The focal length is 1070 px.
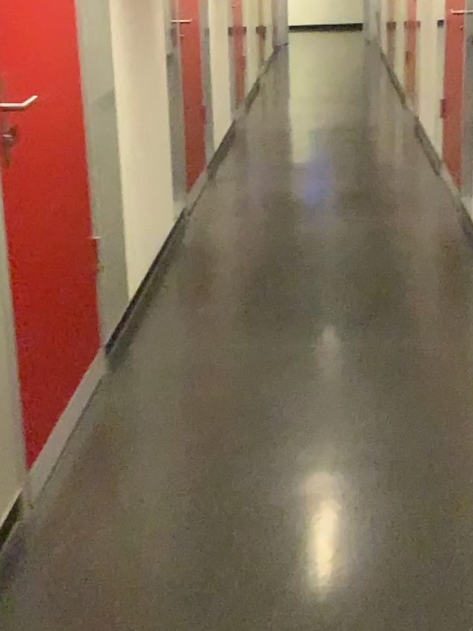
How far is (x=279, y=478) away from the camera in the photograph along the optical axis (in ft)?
9.86

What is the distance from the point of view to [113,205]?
3.98m

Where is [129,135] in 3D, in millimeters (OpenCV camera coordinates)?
(-425, -711, 4208)

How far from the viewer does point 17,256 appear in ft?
9.19

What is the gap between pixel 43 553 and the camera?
2.68 metres

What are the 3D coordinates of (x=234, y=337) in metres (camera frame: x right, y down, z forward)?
(-0.01, 0.08, 4.07)

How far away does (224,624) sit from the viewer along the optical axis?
2379 millimetres

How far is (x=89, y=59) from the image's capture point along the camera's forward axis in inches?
146

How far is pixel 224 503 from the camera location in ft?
9.46

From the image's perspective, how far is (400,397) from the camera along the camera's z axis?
3484mm

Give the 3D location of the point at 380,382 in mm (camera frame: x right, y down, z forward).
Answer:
(482, 221, 3607)

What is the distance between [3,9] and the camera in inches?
105
